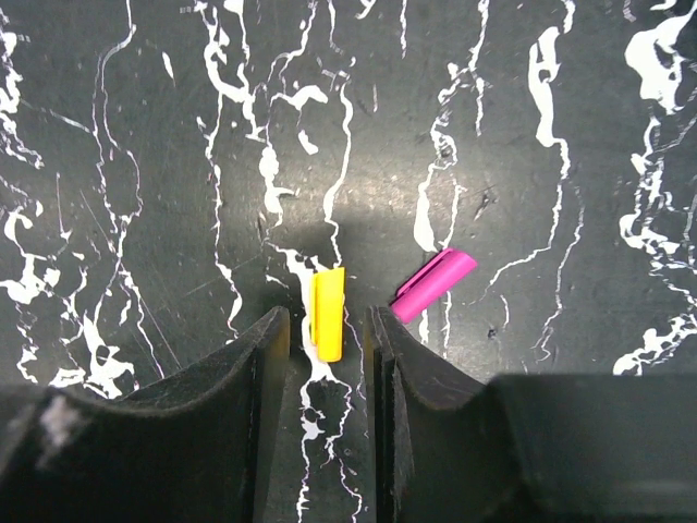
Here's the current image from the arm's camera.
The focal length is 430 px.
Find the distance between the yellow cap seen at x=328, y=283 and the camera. It's roughly 18.7 cm from the lens.
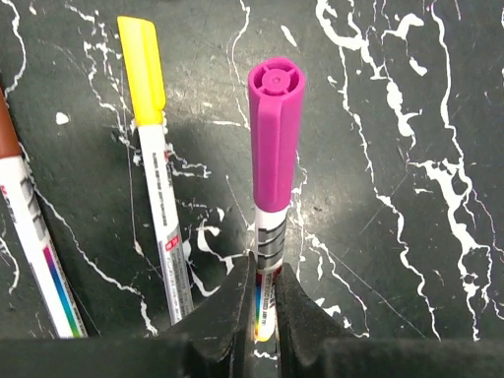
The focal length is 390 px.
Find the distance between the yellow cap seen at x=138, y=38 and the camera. It's roughly 14.5 cm from the lens.
